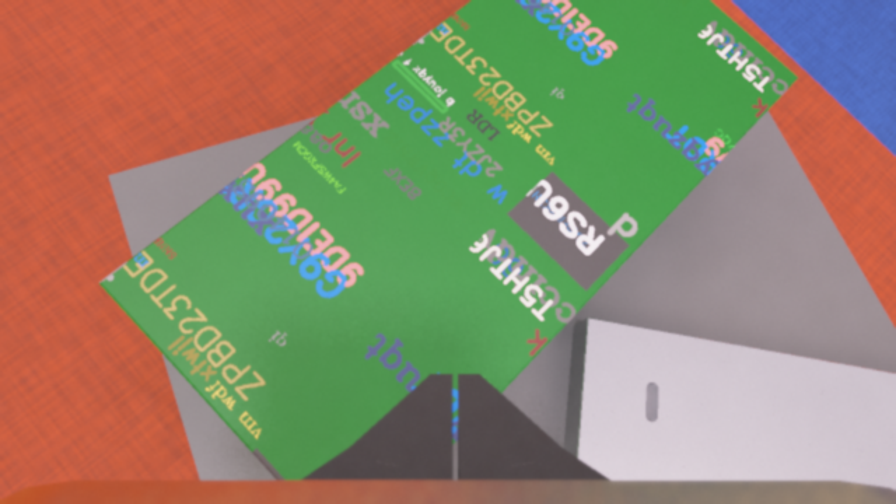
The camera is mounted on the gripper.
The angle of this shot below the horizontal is 70°.
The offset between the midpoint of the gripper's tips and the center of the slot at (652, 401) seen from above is 11 cm.
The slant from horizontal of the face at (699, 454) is 0°.
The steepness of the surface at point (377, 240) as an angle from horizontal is 0°.
